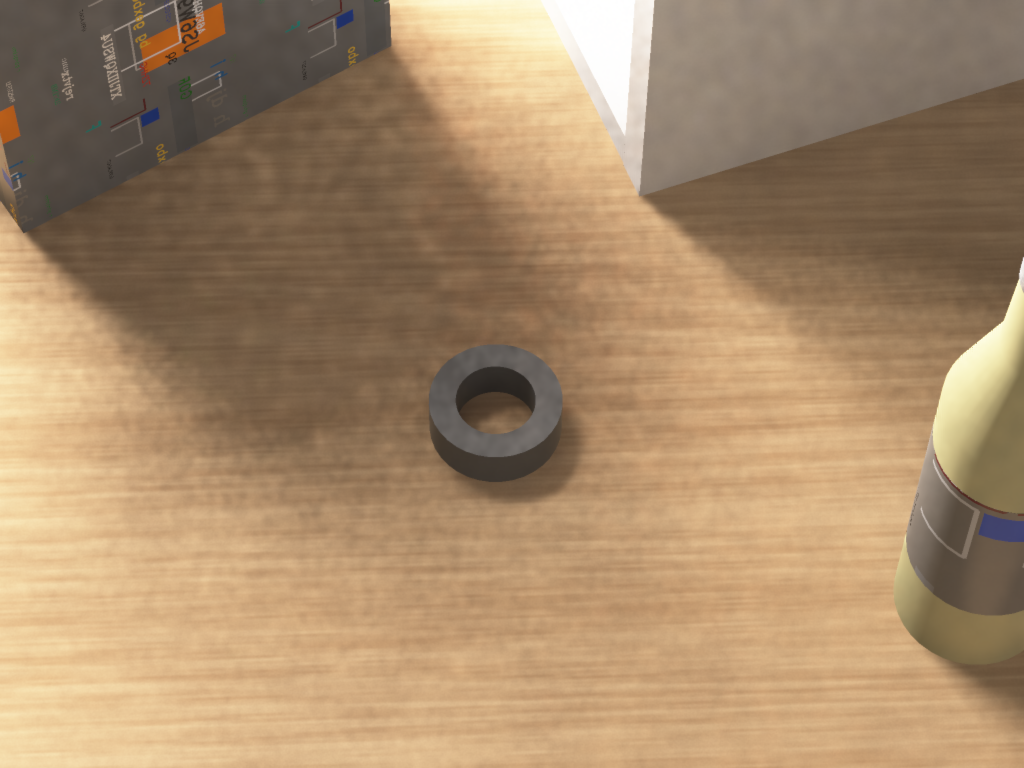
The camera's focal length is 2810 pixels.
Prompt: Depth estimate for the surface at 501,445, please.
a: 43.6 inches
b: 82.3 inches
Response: a

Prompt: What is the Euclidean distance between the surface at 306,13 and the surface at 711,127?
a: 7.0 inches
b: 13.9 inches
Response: a

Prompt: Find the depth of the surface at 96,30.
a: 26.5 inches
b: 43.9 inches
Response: b

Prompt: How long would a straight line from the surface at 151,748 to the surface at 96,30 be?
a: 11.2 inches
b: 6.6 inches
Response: a

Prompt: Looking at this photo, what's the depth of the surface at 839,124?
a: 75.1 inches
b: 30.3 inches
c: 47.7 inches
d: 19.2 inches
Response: c

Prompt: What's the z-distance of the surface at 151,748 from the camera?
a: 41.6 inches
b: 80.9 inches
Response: a

